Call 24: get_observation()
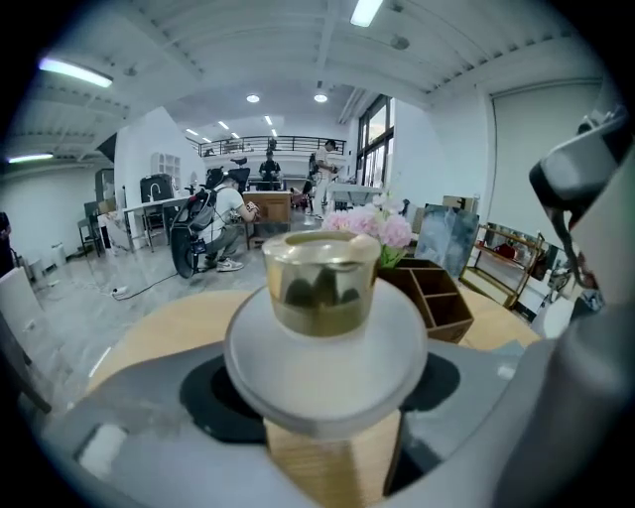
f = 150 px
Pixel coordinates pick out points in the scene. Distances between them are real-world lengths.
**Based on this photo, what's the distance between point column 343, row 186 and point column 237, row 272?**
2.25 m

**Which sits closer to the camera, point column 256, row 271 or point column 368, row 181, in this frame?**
Point column 256, row 271

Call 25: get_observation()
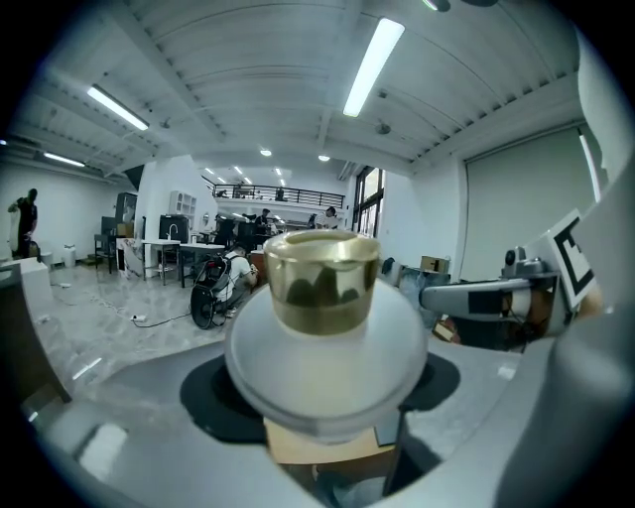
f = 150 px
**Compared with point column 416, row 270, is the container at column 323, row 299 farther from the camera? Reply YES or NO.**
NO

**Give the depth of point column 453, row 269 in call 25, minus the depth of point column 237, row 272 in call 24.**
0.28 m

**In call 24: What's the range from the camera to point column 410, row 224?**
2.34 m

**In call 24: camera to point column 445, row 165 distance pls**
1.60 m

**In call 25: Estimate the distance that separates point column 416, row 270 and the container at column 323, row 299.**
2.04 m

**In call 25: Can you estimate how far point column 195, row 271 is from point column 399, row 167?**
4.21 m

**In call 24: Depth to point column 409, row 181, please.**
2.45 m

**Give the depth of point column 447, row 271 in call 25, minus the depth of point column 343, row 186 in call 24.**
-0.91 m

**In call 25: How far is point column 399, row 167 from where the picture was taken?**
2.38 m

